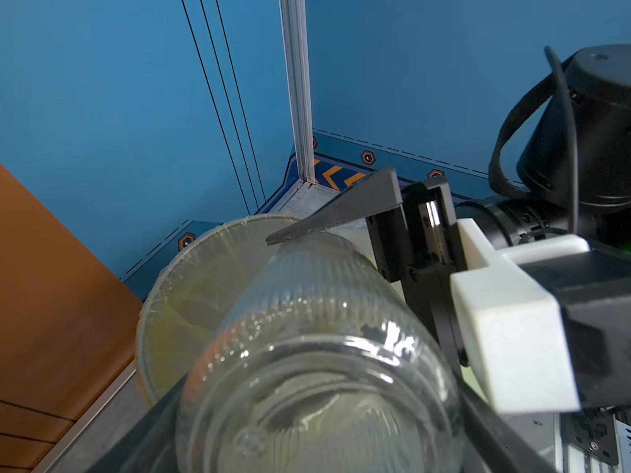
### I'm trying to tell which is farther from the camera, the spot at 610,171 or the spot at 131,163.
The spot at 131,163.

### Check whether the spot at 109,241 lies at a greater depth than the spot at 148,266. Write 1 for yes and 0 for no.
0

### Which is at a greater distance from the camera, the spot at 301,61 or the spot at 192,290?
The spot at 301,61.

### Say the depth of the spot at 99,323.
About 48.7 centimetres.

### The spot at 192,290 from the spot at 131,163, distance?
About 23.8 centimetres.

